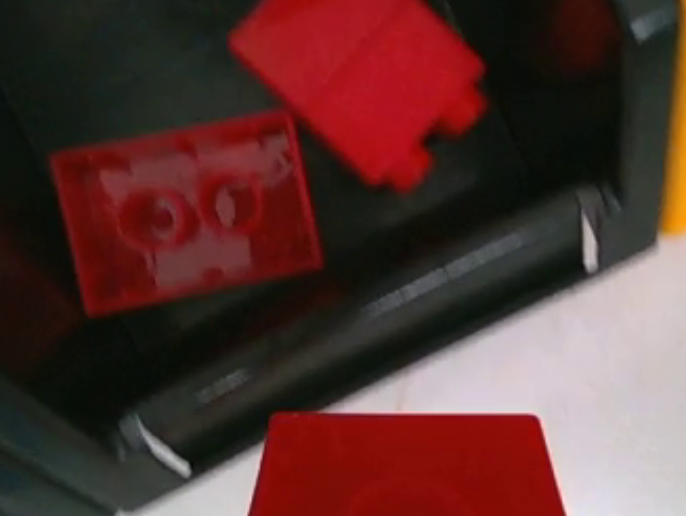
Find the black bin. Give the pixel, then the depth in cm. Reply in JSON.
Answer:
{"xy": [605, 97], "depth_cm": 13.3}

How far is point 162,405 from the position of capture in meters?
0.148

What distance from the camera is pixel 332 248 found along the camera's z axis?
0.189 meters

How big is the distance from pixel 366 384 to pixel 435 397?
3.7cm

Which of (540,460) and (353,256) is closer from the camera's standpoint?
(540,460)

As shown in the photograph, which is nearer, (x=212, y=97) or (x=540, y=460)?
(x=540, y=460)

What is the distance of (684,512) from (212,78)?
155 mm

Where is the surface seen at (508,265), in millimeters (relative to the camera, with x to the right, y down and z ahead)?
(31, 1, 154)

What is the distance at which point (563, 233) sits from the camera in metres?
0.153

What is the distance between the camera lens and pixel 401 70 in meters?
0.157

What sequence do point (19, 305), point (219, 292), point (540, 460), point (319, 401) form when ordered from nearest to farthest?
point (540, 460), point (19, 305), point (319, 401), point (219, 292)

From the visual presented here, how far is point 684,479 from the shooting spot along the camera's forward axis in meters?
0.199

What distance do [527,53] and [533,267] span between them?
4.1 cm

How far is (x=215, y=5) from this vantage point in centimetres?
18.6

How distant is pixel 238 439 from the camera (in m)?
0.161

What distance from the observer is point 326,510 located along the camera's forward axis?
0.075m

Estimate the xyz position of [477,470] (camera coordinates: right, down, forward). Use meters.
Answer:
(0.013, 0.021, 0.079)
